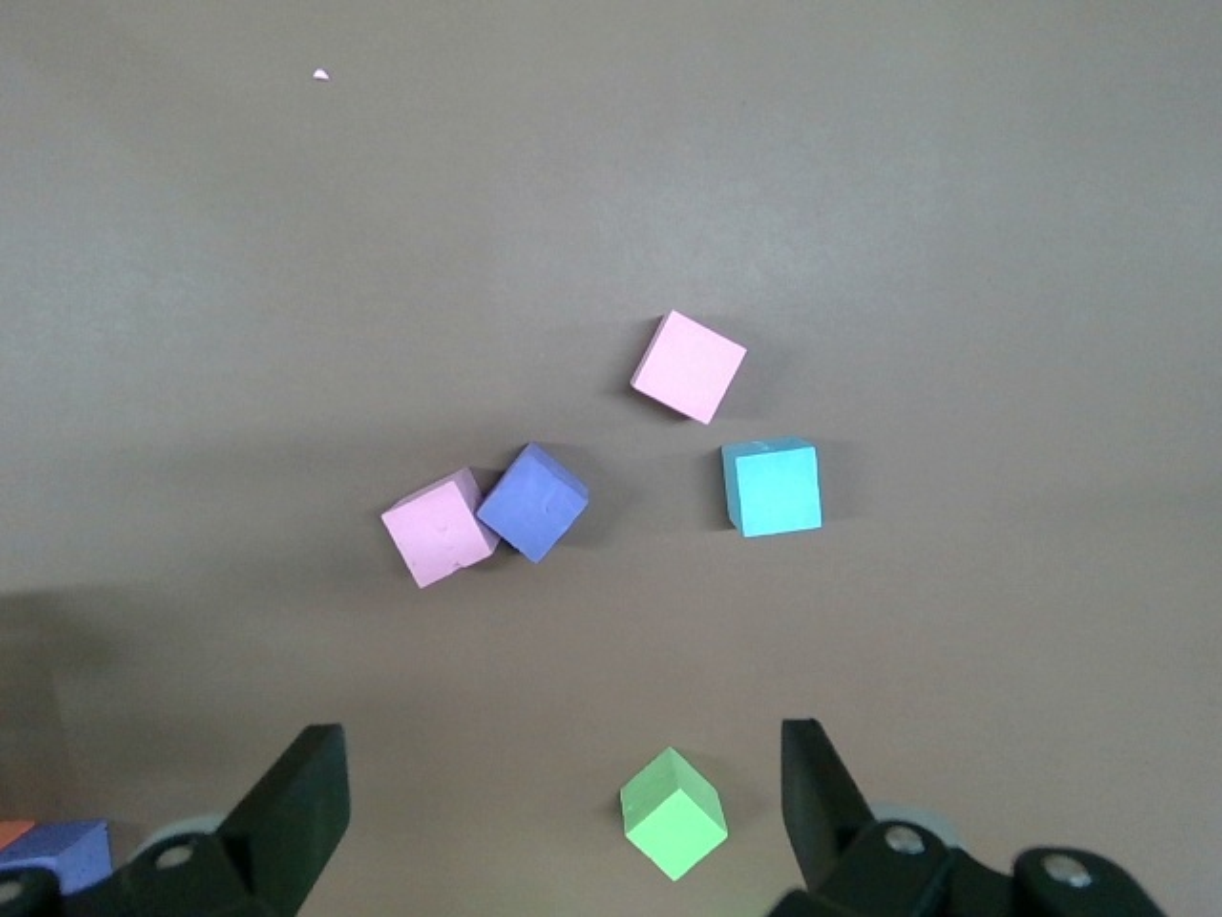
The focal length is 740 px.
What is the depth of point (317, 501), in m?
0.588
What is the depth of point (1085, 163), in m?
0.557
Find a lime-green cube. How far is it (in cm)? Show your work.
Pixel: (673, 816)
Opposite edges: (634, 777), (709, 851)
Apparent span = sqrt((709 - 634)^2 + (851 - 777)^2) = 105 px
True span ≈ 8.2 cm
Depth = focal length * true span / apparent span = 740 * 8.2 / 105 = 57.8 cm
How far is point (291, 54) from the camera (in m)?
0.530
